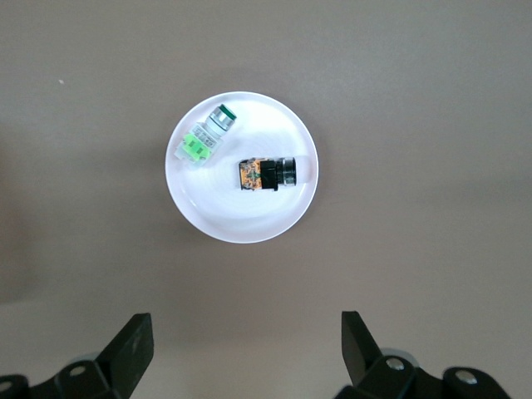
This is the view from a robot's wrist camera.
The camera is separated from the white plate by 417 millimetres.
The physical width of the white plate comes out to 184 millimetres.
